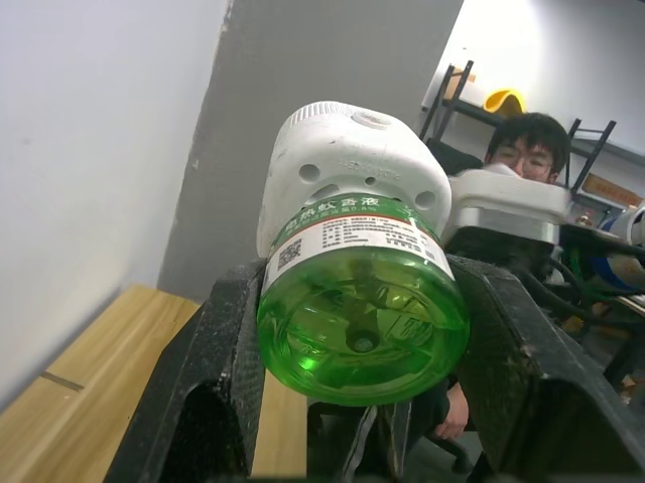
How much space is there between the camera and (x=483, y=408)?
0.072m

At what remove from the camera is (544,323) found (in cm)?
6.5

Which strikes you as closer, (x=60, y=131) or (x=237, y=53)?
(x=60, y=131)

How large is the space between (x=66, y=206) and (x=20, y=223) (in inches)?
2.33

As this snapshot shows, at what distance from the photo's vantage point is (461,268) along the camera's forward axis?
0.082 metres

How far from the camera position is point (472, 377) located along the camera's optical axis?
77 millimetres

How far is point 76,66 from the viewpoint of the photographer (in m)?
0.326

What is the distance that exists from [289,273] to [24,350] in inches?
16.61

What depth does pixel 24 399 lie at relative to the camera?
0.375 meters

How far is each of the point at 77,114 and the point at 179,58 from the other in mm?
251

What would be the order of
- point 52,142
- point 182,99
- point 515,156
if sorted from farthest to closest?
point 515,156, point 182,99, point 52,142

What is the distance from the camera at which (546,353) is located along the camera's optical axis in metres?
0.060

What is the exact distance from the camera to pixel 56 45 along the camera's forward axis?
0.971 feet

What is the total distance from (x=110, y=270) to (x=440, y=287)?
0.550 meters

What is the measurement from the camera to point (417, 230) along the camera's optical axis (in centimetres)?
8.2

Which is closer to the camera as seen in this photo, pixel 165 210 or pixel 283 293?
pixel 283 293

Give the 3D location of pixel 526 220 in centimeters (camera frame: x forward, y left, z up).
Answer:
(16.0, -8.5, 0.7)

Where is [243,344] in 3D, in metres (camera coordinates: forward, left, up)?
(0.067, 0.012, -0.018)

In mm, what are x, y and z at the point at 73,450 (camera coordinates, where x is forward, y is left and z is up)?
(344, 213, -186)

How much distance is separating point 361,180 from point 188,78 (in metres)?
0.594

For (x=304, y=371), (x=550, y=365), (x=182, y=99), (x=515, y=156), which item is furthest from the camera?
(x=515, y=156)

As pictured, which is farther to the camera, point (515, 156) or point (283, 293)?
point (515, 156)

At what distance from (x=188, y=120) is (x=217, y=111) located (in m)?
0.057
